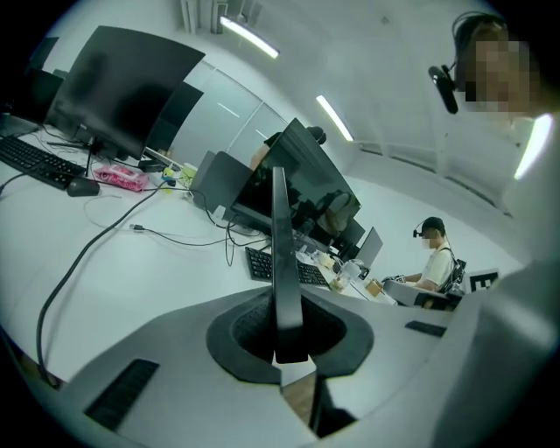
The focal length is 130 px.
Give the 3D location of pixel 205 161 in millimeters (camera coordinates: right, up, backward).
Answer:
(-326, 259, -486)

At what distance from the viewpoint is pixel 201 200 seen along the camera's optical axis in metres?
0.481

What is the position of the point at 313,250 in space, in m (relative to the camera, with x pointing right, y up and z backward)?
(0.219, -0.197, -0.896)

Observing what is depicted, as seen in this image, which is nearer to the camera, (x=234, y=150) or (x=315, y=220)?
(x=315, y=220)

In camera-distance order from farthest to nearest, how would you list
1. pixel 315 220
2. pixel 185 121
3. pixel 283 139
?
pixel 185 121 → pixel 315 220 → pixel 283 139

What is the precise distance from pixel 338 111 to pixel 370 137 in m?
1.077

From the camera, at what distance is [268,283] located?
36.6 cm

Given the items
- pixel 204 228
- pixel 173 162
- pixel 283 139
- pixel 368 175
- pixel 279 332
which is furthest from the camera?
pixel 368 175

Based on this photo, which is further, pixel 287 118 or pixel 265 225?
pixel 287 118

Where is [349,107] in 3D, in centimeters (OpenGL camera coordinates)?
(156.2, 268.0, -228.6)

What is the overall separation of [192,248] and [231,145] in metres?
2.766

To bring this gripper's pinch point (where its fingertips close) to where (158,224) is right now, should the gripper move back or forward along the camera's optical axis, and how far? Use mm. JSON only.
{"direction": "forward", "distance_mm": 165}

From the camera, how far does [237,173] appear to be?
0.489m

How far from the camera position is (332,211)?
0.615 m

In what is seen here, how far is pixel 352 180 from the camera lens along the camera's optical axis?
11.004 feet

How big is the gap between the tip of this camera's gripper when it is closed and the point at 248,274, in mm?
282

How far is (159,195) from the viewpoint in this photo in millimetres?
371

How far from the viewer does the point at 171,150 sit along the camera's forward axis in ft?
6.414

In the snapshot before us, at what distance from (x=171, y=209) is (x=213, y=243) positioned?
0.628 feet

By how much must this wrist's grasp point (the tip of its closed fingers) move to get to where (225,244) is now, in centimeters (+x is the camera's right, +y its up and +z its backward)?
(-19.4, -1.9, -30.1)

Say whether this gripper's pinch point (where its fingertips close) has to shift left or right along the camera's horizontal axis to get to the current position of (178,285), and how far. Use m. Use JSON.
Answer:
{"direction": "left", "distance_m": 0.199}

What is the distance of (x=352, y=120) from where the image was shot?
2.609 m

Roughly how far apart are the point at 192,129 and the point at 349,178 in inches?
157.18

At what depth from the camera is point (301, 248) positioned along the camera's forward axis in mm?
825

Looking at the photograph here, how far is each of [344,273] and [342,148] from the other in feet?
12.981

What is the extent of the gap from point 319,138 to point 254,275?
1.158 m

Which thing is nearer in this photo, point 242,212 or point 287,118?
point 242,212
